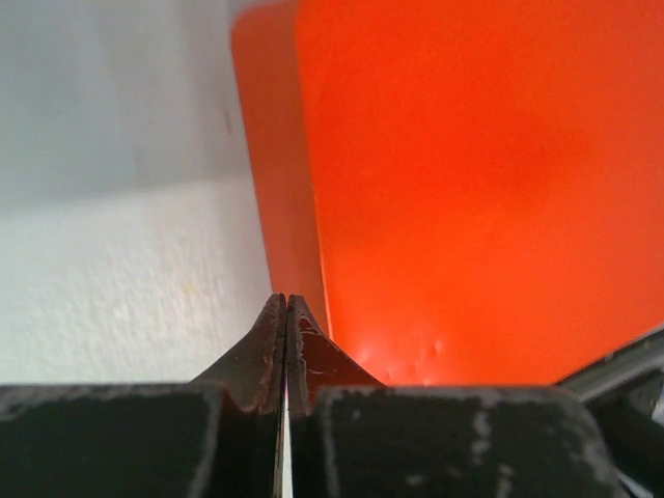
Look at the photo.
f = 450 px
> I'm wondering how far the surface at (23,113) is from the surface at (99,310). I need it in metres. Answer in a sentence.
The direct distance between the surface at (99,310) and the surface at (23,113) works out to 0.080 meters.
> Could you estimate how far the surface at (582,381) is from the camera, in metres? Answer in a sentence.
The surface at (582,381) appears at a camera distance of 0.444 meters.
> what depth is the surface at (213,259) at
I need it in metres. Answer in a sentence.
The distance from the camera to the surface at (213,259) is 0.196 meters.
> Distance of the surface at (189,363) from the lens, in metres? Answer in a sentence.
In this image, the depth of the surface at (189,363) is roughly 0.207 meters.
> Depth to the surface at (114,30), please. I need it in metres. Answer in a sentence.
The surface at (114,30) lies at roughly 0.148 meters from the camera.
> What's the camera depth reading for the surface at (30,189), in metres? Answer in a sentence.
The range from the camera to the surface at (30,189) is 0.149 meters.
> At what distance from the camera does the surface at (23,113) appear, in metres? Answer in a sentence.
The surface at (23,113) lies at roughly 0.141 meters from the camera.
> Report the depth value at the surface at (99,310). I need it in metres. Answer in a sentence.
From where the picture was taken, the surface at (99,310) is about 0.176 meters away.
